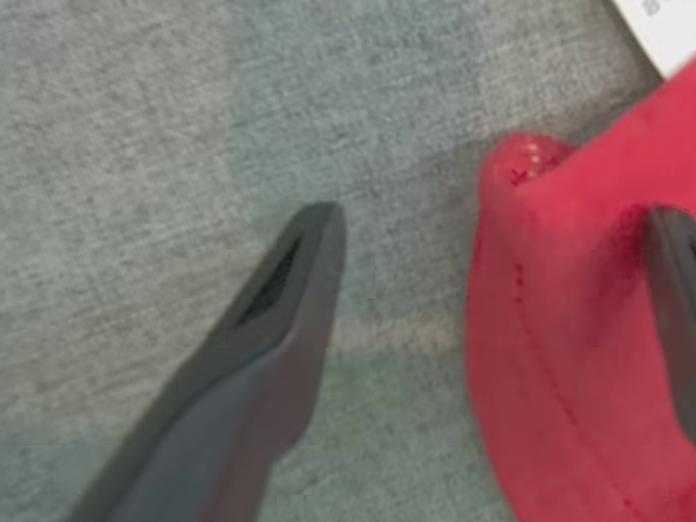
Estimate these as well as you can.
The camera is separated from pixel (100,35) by 0.11 meters.
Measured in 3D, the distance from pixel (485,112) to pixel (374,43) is 0.02 meters.
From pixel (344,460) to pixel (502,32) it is 0.07 meters.
